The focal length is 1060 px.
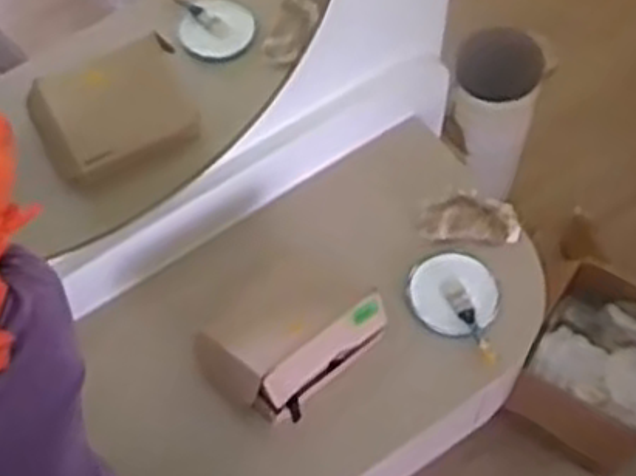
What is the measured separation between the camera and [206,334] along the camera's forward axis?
1822 millimetres

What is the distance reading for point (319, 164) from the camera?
6.719 feet

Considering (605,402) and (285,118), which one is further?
(605,402)

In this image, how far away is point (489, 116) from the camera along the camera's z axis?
8.547ft

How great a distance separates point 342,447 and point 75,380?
0.77 m

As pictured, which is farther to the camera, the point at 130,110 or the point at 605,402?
the point at 605,402

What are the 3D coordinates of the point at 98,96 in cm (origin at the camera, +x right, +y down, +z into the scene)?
(-41.7, -26.7, 199.3)

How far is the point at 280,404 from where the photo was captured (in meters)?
1.78

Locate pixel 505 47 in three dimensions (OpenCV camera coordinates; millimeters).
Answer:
(414, -424, 2374)

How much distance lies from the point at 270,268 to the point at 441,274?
33.6 centimetres

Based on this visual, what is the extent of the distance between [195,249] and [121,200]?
20.8 centimetres

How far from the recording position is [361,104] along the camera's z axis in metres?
1.99

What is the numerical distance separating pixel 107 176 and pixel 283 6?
546 millimetres

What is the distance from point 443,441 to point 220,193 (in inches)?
25.25

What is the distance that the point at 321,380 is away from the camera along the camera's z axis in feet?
5.98

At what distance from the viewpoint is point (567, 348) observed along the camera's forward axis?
2.75 meters

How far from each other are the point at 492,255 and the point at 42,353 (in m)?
1.05

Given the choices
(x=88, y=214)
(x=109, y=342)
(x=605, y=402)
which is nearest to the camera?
(x=109, y=342)

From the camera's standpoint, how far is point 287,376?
176.7 centimetres

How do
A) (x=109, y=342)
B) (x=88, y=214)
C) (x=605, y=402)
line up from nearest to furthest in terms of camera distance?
(x=109, y=342) → (x=88, y=214) → (x=605, y=402)

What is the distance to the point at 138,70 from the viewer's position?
2.00m

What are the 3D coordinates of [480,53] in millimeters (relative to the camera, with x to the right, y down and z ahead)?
(366, -419, 2419)
